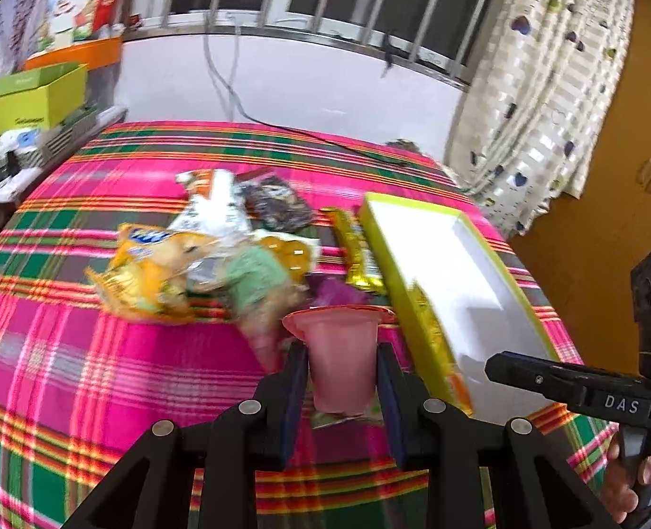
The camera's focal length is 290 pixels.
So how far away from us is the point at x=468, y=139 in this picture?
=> 727 mm
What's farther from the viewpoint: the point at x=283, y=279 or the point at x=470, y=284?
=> the point at x=470, y=284
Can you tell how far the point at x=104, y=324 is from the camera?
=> 175 mm
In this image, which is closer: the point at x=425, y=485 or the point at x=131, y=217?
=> the point at x=425, y=485
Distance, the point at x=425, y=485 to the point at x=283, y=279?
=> 169 mm
